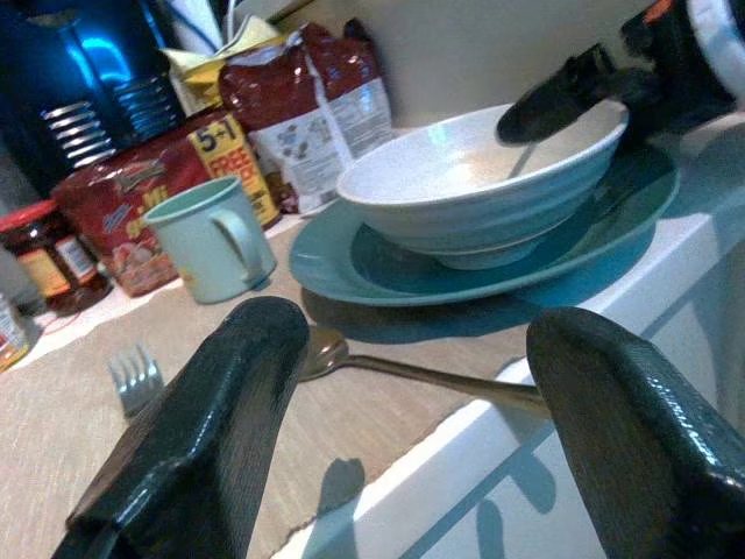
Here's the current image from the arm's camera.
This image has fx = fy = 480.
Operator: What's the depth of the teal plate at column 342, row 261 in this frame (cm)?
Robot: roughly 31.3 centimeters
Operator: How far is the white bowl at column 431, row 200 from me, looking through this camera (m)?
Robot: roughly 0.206 meters
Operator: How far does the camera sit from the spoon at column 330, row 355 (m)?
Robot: roughly 0.253 meters
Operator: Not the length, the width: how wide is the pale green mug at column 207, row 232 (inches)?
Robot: roughly 2.8 inches
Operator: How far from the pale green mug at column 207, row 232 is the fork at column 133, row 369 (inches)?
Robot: roughly 4.2 inches
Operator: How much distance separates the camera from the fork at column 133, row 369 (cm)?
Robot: roughly 31.5 centimeters
